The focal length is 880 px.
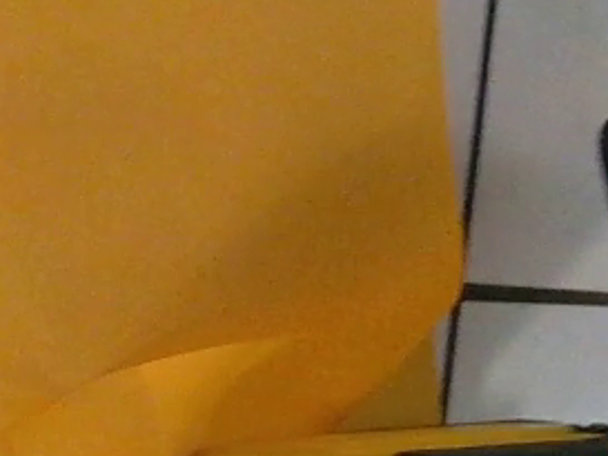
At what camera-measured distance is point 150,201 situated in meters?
0.127

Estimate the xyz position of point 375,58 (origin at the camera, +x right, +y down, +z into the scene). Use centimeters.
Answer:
(1.2, -3.0, 16.1)

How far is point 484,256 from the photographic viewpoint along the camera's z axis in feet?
0.637

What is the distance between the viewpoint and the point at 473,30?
0.602 ft

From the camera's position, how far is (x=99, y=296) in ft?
0.397

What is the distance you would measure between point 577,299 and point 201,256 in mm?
126

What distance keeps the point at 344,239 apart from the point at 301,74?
3.0cm

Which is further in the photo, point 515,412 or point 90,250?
point 515,412

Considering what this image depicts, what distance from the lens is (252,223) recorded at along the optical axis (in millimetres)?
142

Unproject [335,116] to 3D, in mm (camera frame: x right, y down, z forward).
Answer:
(5, -19, 155)

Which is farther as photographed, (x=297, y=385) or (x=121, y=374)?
(x=297, y=385)

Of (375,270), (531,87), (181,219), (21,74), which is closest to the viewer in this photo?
(21,74)

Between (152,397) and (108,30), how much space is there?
0.173ft

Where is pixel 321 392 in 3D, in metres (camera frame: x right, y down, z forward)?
(0.003, 0.029, 0.155)

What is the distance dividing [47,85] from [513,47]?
4.53 inches

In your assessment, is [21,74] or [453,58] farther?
[453,58]

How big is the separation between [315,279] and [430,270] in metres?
0.033

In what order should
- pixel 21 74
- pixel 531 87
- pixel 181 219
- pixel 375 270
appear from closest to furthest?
pixel 21 74 < pixel 181 219 < pixel 375 270 < pixel 531 87

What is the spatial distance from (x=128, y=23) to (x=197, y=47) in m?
0.013

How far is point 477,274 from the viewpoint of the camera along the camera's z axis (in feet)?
0.634

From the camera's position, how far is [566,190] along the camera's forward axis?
219 millimetres

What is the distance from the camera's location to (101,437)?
12.1 centimetres

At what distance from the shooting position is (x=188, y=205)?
0.132m
